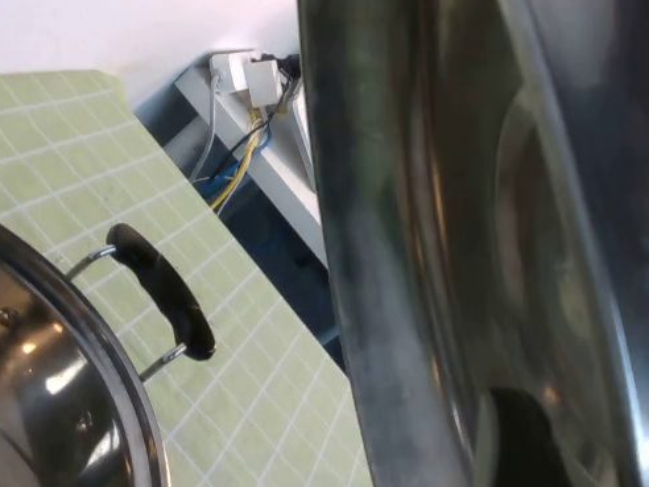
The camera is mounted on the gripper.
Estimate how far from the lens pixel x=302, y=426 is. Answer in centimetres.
around 72.7 centimetres
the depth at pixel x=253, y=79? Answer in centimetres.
around 103.6 centimetres
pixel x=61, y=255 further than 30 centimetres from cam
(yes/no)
yes
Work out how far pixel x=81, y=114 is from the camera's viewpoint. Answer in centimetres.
around 77.4 centimetres
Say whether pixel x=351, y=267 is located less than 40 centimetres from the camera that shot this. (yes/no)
yes
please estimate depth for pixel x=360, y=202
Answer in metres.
around 0.244 metres
